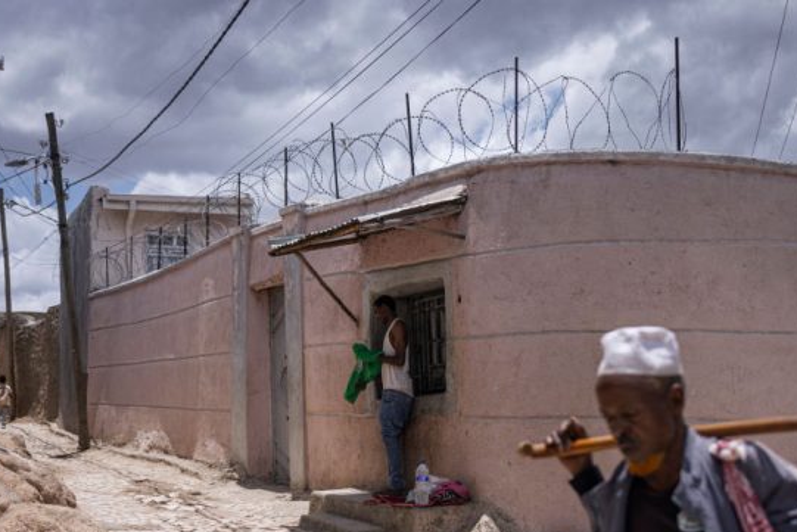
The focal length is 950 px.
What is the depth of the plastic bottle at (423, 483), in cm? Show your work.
Edges: (425, 463), (420, 504)
Physical size ≈ 35.1 cm
Size in pixels = √((425 − 420)² + (504 − 463)²) = 41 px
Distance from the camera = focal length × physical size / size in pixels = 950 × 35.1 / 41 = 813.3 cm
